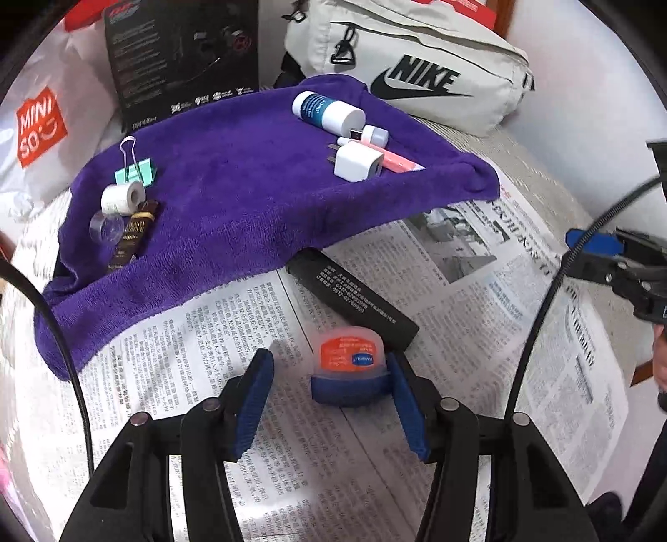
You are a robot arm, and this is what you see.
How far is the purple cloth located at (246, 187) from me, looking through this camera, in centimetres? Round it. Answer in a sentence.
The purple cloth located at (246, 187) is at a depth of 18 cm.

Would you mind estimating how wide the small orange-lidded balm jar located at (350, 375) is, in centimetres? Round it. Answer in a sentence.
Width-wise, the small orange-lidded balm jar located at (350, 375) comes in at 3 cm.

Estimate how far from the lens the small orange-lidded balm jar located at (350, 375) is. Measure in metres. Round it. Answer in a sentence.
From where the picture was taken, the small orange-lidded balm jar located at (350, 375) is about 0.10 m away.

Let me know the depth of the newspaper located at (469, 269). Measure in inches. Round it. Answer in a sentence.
The distance between the lens and the newspaper located at (469, 269) is 6 in.

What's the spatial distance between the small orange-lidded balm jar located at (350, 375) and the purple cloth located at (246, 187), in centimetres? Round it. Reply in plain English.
Straight-line distance, the small orange-lidded balm jar located at (350, 375) to the purple cloth located at (246, 187): 16 cm.

